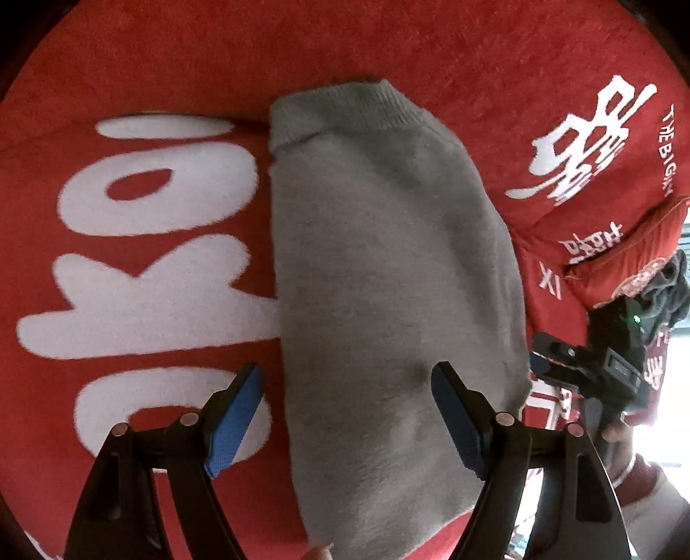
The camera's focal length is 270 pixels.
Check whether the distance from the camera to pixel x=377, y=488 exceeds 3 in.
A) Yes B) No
A) Yes
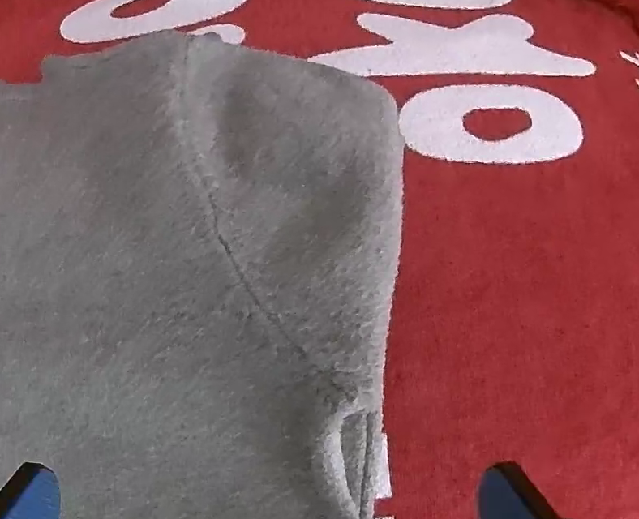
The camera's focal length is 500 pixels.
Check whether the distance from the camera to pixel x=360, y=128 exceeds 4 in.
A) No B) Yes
B) Yes
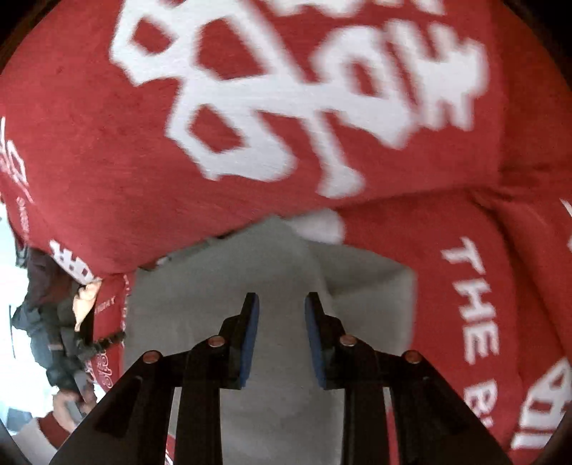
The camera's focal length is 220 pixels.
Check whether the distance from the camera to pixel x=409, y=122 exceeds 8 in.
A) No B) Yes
A) No
